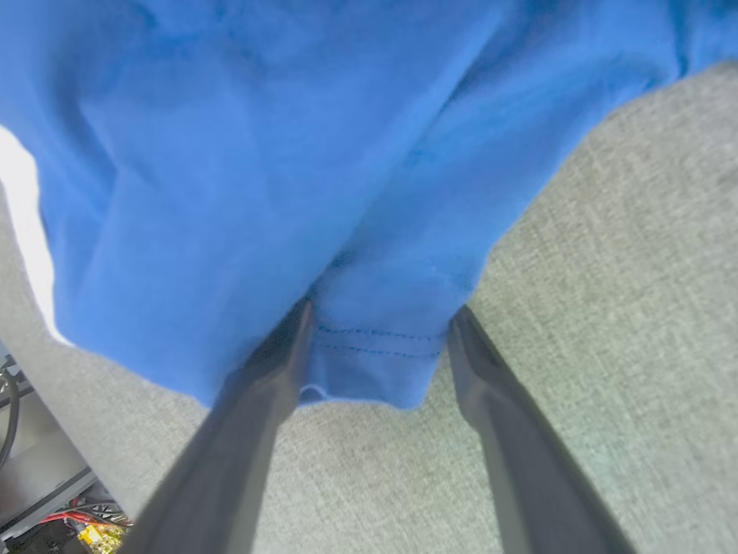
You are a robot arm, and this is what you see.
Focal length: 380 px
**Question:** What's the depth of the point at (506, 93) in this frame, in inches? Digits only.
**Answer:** 3.1

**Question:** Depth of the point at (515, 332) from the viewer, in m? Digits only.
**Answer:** 0.095

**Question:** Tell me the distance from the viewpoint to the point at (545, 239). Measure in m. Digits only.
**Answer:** 0.089

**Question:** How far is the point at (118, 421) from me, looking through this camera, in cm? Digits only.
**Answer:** 13.7

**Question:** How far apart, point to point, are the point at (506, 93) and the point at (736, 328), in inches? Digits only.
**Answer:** 2.9

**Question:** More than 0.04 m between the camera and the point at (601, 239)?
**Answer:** Yep.

